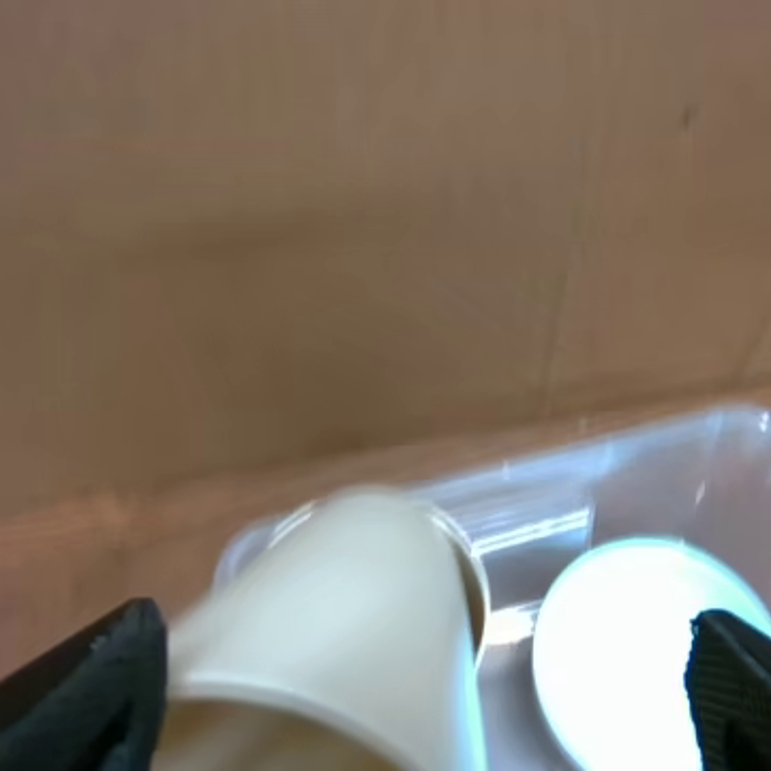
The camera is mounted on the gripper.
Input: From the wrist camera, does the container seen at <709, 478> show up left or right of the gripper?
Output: right
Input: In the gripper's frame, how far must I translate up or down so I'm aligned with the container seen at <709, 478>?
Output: 11.4 cm down
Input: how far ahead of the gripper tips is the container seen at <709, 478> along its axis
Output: about 21.1 cm
